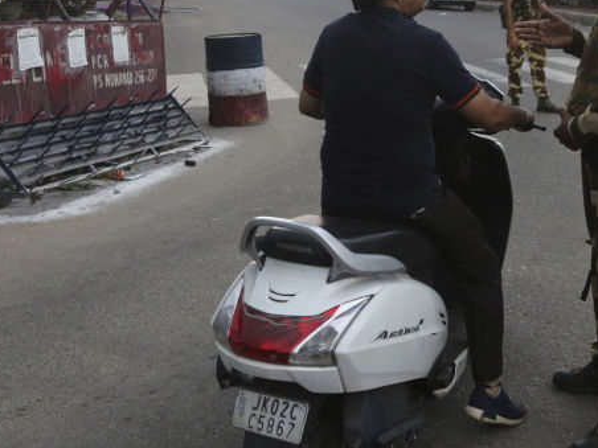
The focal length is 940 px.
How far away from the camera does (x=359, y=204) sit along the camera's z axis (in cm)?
323

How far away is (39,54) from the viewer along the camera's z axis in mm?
8029

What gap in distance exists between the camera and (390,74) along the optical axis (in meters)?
3.05

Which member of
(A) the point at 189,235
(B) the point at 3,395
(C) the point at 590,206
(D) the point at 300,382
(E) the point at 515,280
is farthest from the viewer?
(A) the point at 189,235

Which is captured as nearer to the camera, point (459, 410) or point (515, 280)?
point (459, 410)

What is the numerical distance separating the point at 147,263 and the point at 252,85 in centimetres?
513

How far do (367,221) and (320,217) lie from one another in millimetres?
161

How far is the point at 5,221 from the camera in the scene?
7178 mm

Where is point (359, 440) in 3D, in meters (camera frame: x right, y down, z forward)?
(0.18, 0.66, 2.89)

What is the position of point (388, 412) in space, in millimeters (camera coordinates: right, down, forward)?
(284, 598, 2998)

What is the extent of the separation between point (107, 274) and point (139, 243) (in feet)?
2.13

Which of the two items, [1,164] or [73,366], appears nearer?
[73,366]

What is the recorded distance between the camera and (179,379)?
13.9 ft

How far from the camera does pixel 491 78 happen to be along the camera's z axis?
1344 cm

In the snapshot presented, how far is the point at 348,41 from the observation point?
10.2 ft

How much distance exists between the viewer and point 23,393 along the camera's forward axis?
4219 mm

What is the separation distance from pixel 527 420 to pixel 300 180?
471 cm

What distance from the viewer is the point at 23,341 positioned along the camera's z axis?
15.8 feet

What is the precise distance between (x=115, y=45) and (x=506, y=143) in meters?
3.82

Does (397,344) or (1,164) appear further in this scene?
(1,164)

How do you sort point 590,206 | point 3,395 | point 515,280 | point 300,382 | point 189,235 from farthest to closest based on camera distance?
point 189,235 → point 515,280 → point 3,395 → point 590,206 → point 300,382

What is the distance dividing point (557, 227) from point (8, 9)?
6.01 metres

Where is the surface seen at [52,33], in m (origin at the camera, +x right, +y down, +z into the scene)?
(-2.04, -1.60, 8.25)
